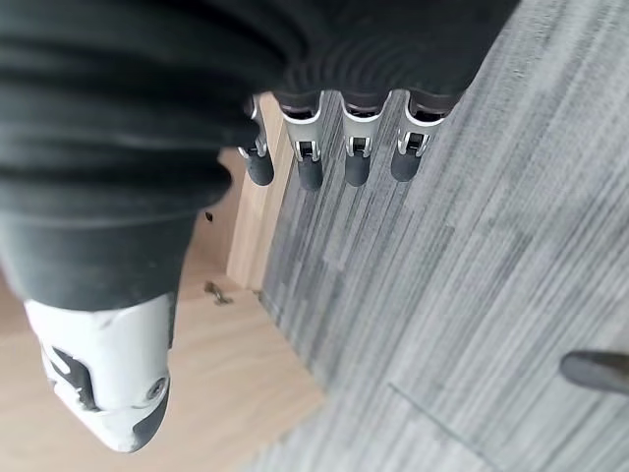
Query: Estimate the camera's range to the spot at (44, 285). [m] Digits only.
Result: 0.051
Query: What's the range from the camera to the spot at (281, 389) in m? Digits only.
Result: 0.785
Query: Does the spot at (314, 294) sit beyond the 0.46 m mark from the camera?
Result: yes
